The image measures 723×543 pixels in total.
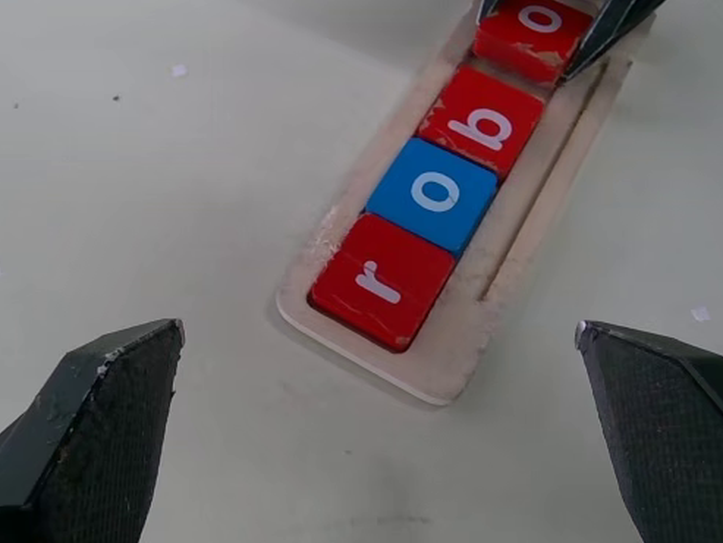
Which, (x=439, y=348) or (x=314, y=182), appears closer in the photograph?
(x=439, y=348)

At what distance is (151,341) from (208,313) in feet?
0.273

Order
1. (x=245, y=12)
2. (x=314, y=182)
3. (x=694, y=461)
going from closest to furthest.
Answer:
(x=694, y=461), (x=314, y=182), (x=245, y=12)

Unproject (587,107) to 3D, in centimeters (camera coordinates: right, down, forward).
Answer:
(7.6, -5.5, 20.2)

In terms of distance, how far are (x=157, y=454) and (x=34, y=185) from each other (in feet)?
0.447

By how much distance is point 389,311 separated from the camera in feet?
0.531

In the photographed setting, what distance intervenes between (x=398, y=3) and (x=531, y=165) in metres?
0.085

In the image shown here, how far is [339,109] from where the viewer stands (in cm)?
20.2

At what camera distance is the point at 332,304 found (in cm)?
16.3

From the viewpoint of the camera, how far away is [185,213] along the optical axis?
0.183 meters

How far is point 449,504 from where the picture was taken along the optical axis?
0.149 meters

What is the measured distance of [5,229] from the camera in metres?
0.178

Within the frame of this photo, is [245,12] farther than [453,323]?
Yes

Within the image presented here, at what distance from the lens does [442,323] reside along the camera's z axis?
0.543ft

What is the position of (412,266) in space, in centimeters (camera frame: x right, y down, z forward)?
(1.4, -0.1, 16.8)

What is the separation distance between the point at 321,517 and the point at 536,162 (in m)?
0.127

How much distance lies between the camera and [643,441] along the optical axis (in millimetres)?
83

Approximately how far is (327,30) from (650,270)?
13.9 cm

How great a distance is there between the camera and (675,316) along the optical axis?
0.568ft

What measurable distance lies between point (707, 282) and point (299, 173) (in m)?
0.129

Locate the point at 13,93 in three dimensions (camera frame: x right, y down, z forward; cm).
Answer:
(-12.3, -6.4, 20.0)

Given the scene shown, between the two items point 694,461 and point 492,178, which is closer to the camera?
point 694,461

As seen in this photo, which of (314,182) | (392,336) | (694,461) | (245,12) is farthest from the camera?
(245,12)
